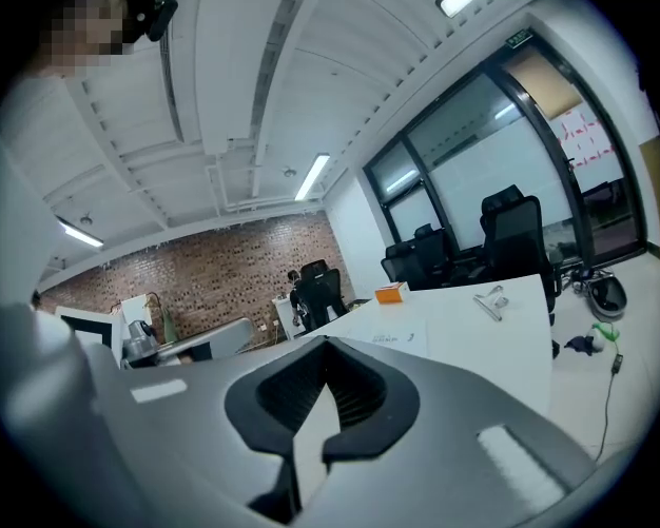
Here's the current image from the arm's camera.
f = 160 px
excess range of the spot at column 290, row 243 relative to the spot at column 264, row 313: 0.5 m
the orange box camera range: 0.7 m
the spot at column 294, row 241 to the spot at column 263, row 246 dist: 0.7 m
